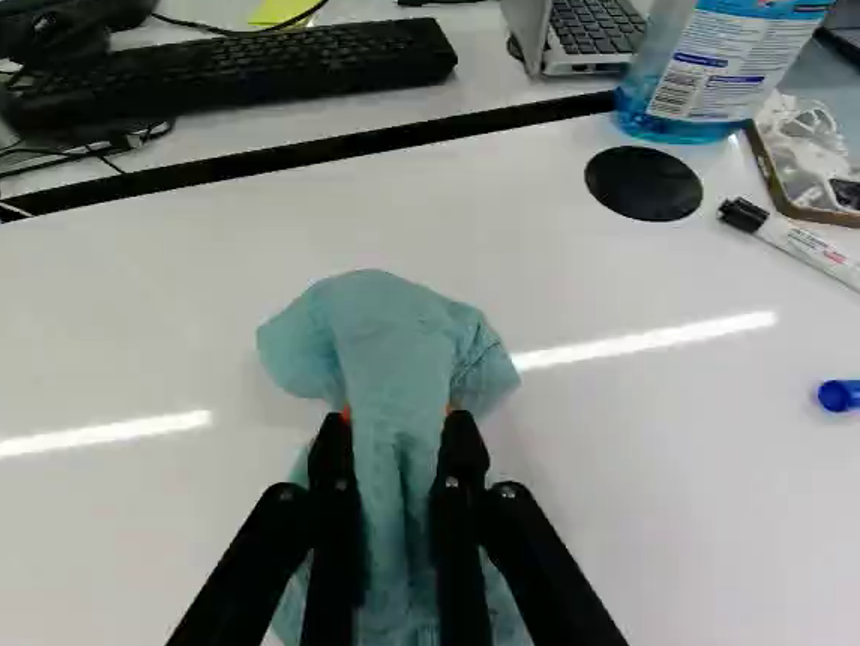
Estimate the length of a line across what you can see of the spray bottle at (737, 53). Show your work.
True size ≈ 10.9 cm
Endpoints: (650, 16), (785, 74)
Apparent size = sqrt((785 - 650)^2 + (74 - 16)^2) = 147 px
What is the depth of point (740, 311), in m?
0.226
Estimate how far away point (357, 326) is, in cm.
14.9
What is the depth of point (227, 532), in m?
0.182
